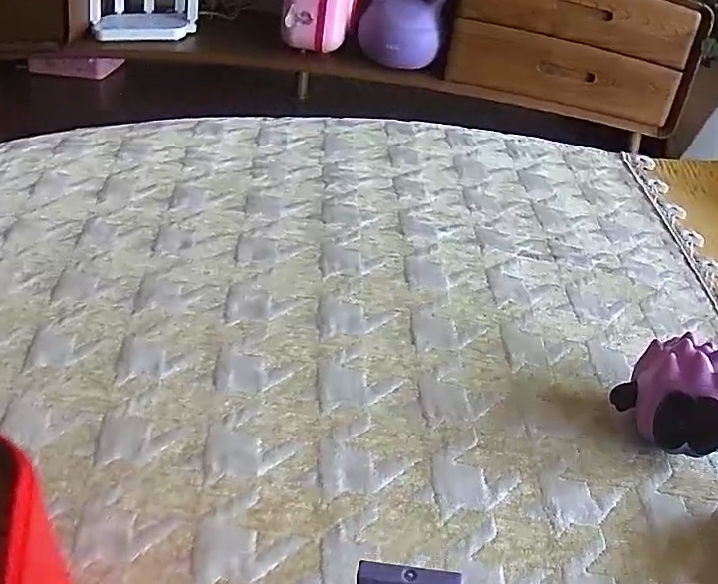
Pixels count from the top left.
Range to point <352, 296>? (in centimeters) 36.4 cm.
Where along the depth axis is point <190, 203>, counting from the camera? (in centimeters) 41.8 cm.
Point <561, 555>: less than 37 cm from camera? Yes.
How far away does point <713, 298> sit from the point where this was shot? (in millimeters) 413 mm.
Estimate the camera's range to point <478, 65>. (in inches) 60.4 in.
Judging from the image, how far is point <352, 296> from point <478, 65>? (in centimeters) 129.2 cm.
